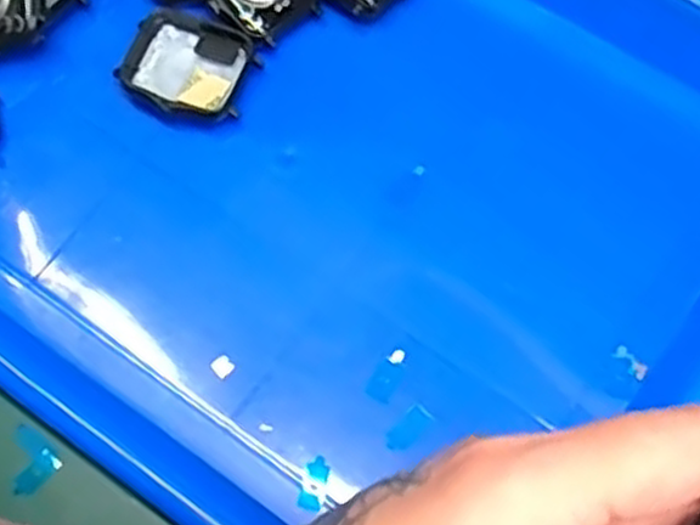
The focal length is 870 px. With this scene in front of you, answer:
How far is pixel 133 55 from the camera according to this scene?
1.076 feet

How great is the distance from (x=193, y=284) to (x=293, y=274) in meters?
0.036

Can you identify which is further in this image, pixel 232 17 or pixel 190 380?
pixel 232 17

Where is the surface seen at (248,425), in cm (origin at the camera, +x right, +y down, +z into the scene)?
(-3.4, 5.5, 28.6)

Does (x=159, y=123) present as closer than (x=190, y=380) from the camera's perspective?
No

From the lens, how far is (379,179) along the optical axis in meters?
0.322

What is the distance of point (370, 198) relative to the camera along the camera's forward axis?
1.045ft

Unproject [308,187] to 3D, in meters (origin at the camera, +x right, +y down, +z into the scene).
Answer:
(-0.016, -0.026, 0.320)

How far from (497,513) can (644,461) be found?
0.102ft

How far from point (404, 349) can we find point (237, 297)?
0.201 feet

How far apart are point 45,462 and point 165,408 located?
0.143 feet

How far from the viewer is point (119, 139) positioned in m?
0.327

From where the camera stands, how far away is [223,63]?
336 mm

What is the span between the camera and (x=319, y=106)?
331mm

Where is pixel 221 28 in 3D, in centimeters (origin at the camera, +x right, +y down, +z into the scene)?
(-4.9, -8.6, 33.7)

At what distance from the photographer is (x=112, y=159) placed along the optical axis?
0.326m

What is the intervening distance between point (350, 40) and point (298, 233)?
8.0 cm

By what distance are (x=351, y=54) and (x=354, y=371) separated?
12.3 cm

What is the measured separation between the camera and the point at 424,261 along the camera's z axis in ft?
1.016

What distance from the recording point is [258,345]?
29.8 cm
